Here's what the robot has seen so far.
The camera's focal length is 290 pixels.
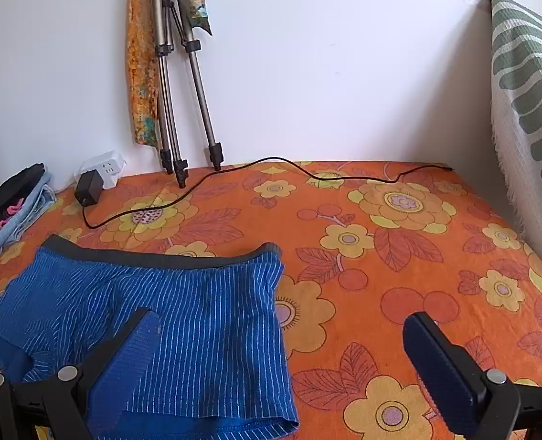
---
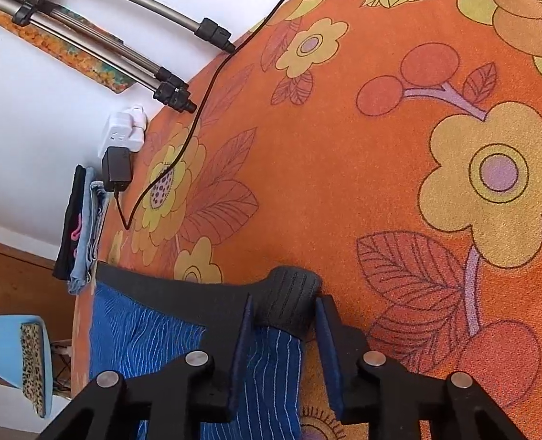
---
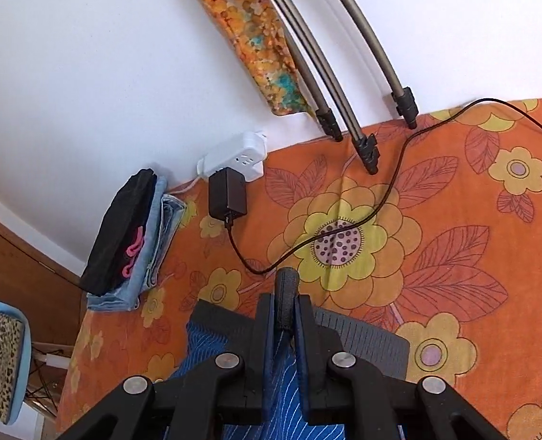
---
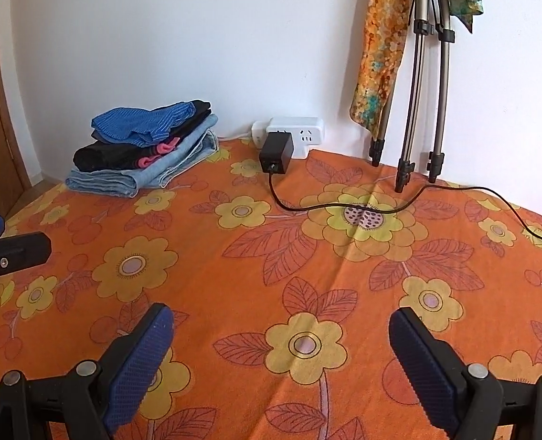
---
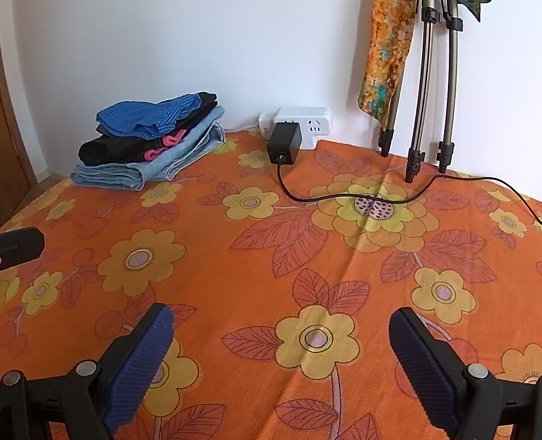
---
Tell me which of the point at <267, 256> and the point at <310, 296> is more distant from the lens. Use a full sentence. Between the point at <267, 256> and the point at <310, 296>, the object deeper in the scene is the point at <267, 256>.
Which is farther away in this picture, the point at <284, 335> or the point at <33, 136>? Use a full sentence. Depth comparison of the point at <284, 335> and the point at <33, 136>: the farther is the point at <33, 136>.
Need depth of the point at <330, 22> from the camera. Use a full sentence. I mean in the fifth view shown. The estimated depth of the point at <330, 22> from the camera is 400 millimetres.
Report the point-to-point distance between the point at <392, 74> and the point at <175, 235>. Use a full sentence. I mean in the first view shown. distance from the point at <392, 74> to the point at <175, 235> is roughly 476 millimetres
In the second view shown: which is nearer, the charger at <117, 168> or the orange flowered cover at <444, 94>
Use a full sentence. Of the charger at <117, 168> and the orange flowered cover at <444, 94>, the lower depth value goes to the orange flowered cover.
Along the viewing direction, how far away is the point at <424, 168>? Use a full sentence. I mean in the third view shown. The camera is separated from the point at <424, 168> by 285 millimetres.
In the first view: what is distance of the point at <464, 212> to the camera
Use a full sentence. Relative to the camera, the point at <464, 212> sits at a depth of 394 millimetres.
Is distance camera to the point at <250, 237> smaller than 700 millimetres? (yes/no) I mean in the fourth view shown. yes
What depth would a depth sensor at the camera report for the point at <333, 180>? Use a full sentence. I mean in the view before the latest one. The point at <333, 180> has a depth from the camera of 443 millimetres.
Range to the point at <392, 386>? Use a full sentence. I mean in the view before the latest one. The z-distance from the camera to the point at <392, 386> is 185 millimetres.
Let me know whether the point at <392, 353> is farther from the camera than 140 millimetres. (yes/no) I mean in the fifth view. yes
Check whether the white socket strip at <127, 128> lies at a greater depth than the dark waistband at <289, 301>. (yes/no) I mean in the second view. yes
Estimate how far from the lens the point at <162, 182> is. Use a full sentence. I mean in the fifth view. From where the picture was taken, the point at <162, 182> is about 445 millimetres away.
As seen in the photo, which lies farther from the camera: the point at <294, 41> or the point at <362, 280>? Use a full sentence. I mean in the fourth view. Of the pair the point at <294, 41> and the point at <362, 280>, the one farther out is the point at <294, 41>.
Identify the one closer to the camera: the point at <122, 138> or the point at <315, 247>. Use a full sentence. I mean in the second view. Of the point at <122, 138> and the point at <315, 247>, nearest the camera position is the point at <315, 247>.
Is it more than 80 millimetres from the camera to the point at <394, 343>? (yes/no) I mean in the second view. yes
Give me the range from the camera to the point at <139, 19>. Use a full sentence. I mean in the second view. The z-distance from the camera to the point at <139, 19> is 277 millimetres.
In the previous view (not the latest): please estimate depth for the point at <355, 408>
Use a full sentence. The range from the camera to the point at <355, 408> is 175 millimetres.
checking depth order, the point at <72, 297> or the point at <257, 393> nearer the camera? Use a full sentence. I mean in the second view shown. The point at <72, 297> and the point at <257, 393> differ in depth, and the closer of them is the point at <257, 393>.
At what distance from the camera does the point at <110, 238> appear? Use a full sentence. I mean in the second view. The z-distance from the camera to the point at <110, 238> is 438 millimetres.
